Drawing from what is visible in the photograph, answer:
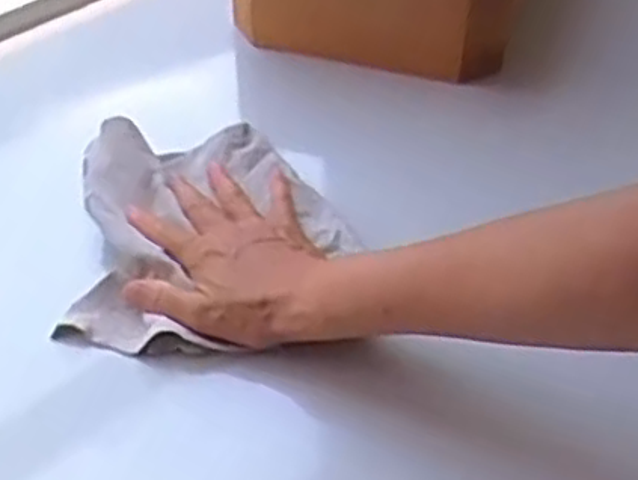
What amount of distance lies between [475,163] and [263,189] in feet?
1.056

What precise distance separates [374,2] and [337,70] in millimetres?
82

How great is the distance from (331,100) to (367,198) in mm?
156

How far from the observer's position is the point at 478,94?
807mm

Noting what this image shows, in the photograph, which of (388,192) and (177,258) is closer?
(177,258)

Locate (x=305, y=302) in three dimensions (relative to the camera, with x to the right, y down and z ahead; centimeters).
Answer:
(-0.8, 3.6, 52.0)

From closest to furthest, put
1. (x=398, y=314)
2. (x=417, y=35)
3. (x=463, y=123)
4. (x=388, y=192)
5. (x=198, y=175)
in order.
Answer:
(x=398, y=314)
(x=198, y=175)
(x=417, y=35)
(x=463, y=123)
(x=388, y=192)

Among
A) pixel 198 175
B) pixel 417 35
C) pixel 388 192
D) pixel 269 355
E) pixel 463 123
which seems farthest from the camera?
pixel 388 192

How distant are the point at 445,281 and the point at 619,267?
9.0cm

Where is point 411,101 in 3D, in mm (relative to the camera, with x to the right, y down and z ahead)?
(82, -124, 817)

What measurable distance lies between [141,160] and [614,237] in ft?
1.149

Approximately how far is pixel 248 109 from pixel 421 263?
0.429 m

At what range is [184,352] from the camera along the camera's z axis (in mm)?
552

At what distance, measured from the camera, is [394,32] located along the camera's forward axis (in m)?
0.754

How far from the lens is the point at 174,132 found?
1.023 metres

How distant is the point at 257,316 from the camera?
537mm

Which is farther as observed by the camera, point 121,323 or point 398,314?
point 121,323

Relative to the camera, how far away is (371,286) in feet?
1.607

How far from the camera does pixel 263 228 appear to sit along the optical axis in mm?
591

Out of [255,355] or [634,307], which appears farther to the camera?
[255,355]

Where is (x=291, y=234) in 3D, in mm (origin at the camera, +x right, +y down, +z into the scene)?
(-18, -3, 589)

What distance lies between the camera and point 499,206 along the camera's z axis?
1.008 meters

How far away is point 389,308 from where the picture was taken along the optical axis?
0.488 m
